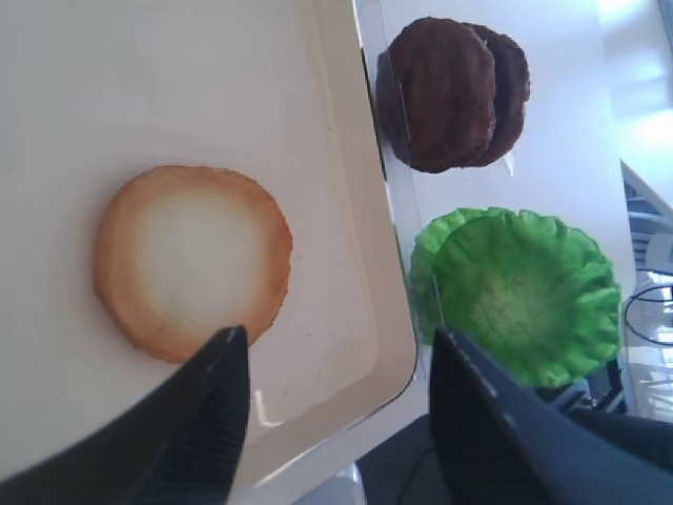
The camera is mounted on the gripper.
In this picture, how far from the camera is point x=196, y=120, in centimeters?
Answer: 25.9 centimeters
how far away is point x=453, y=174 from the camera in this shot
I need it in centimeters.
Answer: 41.0 centimeters
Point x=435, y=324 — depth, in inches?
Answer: 13.1 inches
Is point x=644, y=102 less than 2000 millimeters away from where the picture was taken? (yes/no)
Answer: yes
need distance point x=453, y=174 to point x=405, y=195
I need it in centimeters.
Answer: 10.0 centimeters
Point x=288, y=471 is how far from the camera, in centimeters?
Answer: 28.6 centimeters
